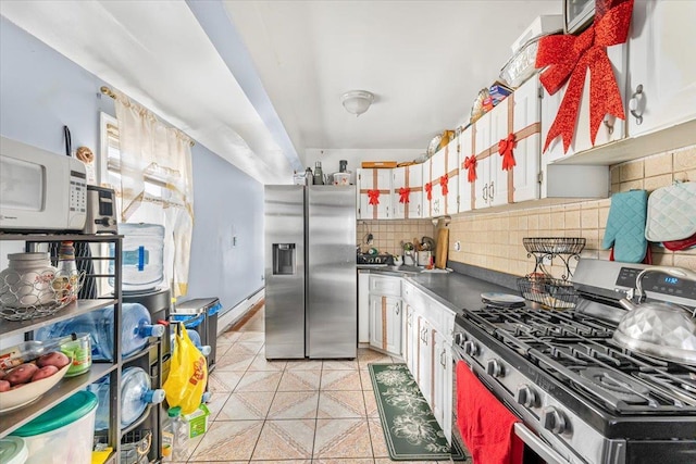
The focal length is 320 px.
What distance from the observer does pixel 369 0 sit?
1.53 metres

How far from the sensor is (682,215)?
1.14 metres

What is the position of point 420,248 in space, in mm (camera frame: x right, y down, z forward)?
(868, 196, 3785)

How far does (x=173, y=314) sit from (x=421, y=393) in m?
2.13

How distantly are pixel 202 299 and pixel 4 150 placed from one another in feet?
7.70

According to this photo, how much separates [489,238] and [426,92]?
1323 millimetres

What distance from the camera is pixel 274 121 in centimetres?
250

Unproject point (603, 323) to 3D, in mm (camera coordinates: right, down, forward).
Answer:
(1089, 390, 1346)

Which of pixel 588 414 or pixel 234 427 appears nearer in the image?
pixel 588 414

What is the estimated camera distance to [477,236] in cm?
290

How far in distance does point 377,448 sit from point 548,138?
6.36ft

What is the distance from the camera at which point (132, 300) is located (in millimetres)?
1661

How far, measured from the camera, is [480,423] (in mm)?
1116

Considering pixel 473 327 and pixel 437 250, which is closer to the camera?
pixel 473 327

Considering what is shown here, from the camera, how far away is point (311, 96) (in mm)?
2637

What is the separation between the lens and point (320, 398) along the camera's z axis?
8.14 feet

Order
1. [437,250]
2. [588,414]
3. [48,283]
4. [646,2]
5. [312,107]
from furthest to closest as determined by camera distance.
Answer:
1. [437,250]
2. [312,107]
3. [48,283]
4. [646,2]
5. [588,414]

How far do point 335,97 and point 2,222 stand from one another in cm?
224

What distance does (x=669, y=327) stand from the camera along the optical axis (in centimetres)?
96

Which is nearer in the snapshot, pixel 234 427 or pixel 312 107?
pixel 234 427

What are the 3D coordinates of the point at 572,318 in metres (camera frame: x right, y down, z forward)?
(1.01, 0.39, 1.42)

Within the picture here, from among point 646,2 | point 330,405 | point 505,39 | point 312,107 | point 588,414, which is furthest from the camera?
point 312,107

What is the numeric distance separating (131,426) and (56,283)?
815mm
